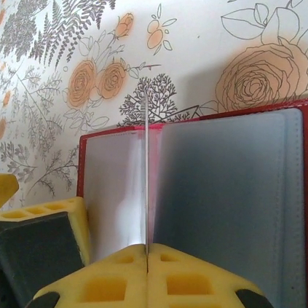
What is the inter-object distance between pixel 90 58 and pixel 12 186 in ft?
0.409

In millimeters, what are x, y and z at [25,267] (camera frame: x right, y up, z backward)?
(-57, -50, -123)

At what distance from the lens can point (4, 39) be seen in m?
0.400

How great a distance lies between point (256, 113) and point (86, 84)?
14.3 cm

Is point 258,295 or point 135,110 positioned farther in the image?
point 135,110

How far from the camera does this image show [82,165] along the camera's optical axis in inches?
7.40

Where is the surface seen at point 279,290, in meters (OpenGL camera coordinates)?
(0.041, -0.044, -0.094)

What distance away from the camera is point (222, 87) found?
133mm

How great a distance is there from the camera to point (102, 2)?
8.83 inches

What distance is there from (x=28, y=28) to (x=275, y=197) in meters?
0.353

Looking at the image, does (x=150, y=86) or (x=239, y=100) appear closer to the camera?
(x=239, y=100)

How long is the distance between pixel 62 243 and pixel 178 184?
0.066 meters

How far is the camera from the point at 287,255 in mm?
94

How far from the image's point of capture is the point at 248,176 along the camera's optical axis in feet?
0.335

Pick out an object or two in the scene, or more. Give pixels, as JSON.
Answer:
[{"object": "thin edge-on leaf", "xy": [146, 172]}]

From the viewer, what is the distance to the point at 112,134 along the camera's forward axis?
0.550 feet

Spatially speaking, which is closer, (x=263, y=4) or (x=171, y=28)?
(x=263, y=4)

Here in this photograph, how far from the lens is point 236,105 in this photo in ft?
0.415
